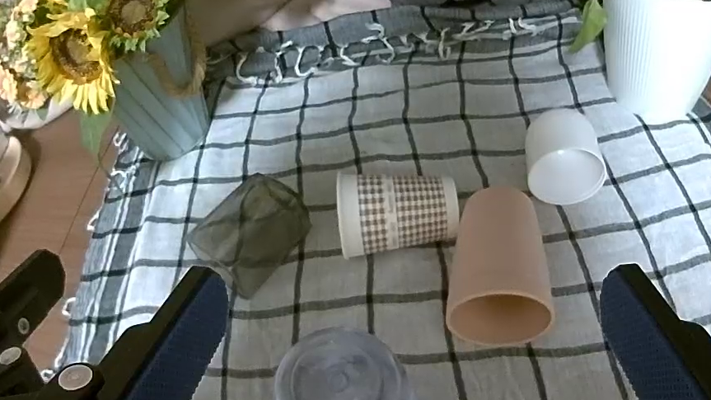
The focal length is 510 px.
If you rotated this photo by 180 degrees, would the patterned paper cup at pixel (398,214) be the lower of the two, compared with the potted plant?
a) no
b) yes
a
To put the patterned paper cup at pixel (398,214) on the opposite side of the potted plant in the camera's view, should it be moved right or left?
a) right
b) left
a
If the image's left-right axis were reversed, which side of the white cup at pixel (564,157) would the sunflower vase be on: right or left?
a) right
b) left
a
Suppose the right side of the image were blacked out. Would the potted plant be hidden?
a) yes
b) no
a
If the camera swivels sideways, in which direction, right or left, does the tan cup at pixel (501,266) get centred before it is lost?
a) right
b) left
a
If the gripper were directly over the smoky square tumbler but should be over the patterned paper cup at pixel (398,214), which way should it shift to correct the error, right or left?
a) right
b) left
a
